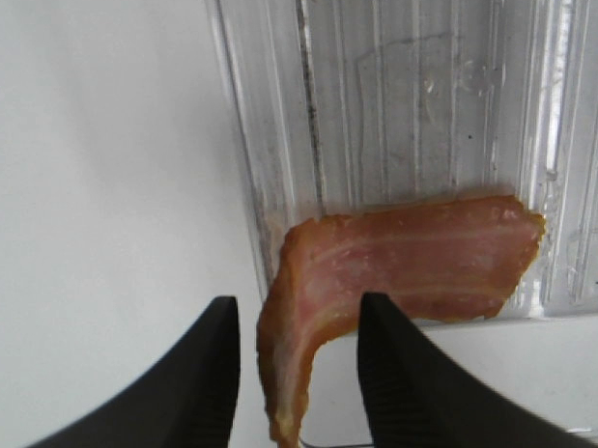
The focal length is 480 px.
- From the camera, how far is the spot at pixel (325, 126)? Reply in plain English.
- That's 149 mm.
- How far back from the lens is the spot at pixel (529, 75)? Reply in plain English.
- I'd estimate 142 mm.
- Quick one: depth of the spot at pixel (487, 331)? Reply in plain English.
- Maybe 185 mm.
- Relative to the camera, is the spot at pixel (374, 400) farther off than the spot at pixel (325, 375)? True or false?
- false
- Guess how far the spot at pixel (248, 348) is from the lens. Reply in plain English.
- That's 191 mm.
